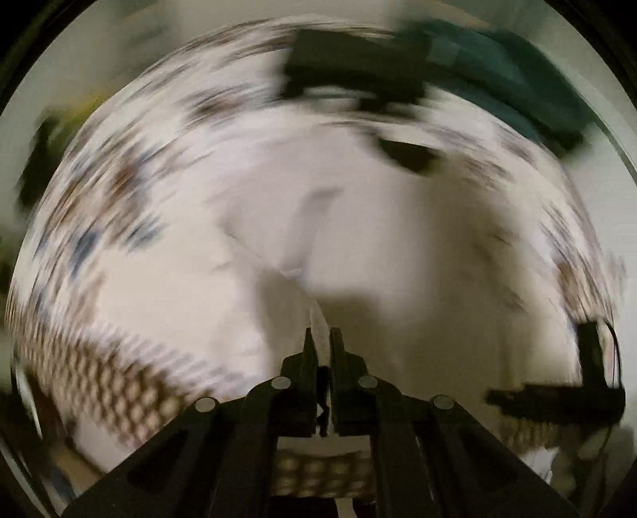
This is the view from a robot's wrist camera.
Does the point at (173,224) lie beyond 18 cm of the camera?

yep

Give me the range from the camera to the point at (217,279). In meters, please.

~0.282 m

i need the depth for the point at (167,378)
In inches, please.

~9.1 in

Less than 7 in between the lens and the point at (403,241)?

nope

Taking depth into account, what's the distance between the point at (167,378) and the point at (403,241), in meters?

~0.357 m

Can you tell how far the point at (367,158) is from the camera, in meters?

~0.382 m

